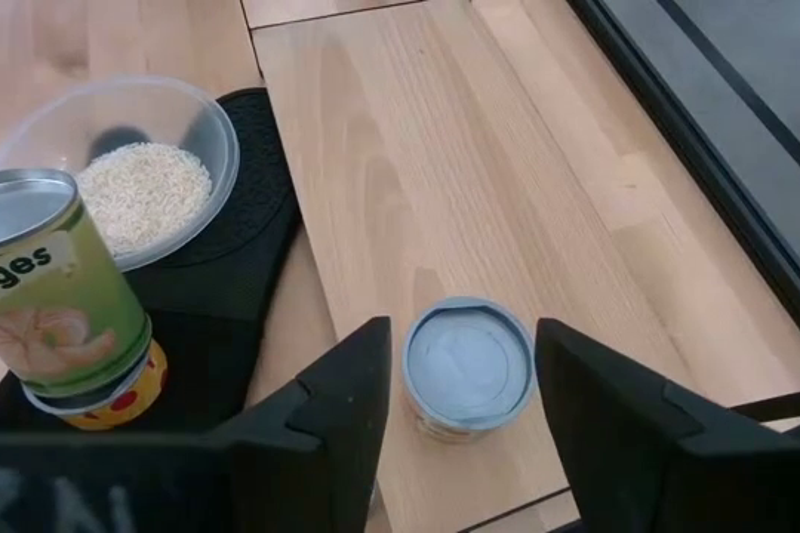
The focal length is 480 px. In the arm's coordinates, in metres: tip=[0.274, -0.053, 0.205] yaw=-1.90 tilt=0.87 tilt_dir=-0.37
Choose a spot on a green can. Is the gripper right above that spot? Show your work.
Green can: pixel (37, 296)
Spot straight below the gripper: (426, 456)
Gap right in the picture: about -0.178 m
Gap up in the picture: about 0.054 m
Picture right, in the arm's axes = (cos(yaw), sin(yaw)) = (cos(-1.90), sin(-1.90)) = (-0.323, -0.946)
Picture up, in the arm's axes = (-sin(yaw), cos(yaw)) = (0.946, -0.323)
Move = gap right * picture right + gap up * picture up = -0.178 * (-0.323, -0.946) + 0.054 * (0.946, -0.323) = (0.109, 0.151) m
Goal = tip + move = (0.274, -0.053) + (0.109, 0.151) = (0.383, 0.098) m
Length of the move = sqrt(0.109^2 + 0.151^2) = 0.186 m
Lined up (within 0.02 m)? 0.186 >= 0.02, so no
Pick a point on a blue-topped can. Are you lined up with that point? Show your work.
Blue-topped can: pixel (465, 363)
Spot straight below the gripper: (426, 456)
Gap right in the picture: about 0.016 m
Gap up in the picture: about 0.034 m
Picture right, in the arm's axes = (cos(yaw), sin(yaw)) = (cos(-1.90), sin(-1.90)) = (-0.323, -0.946)
Picture up, in the arm's axes = (-sin(yaw), cos(yaw)) = (0.946, -0.323)
Move = gap right * picture right + gap up * picture up = 0.016 * (-0.323, -0.946) + 0.034 * (0.946, -0.323) = (0.027, -0.026) m
Goal = tip + move = (0.274, -0.053) + (0.027, -0.026) = (0.301, -0.079) m
Length of the move = sqrt(0.027^2 + (-0.026)^2) = 0.037 m
Lined up (within 0.02 m)? 0.037 >= 0.02, so no
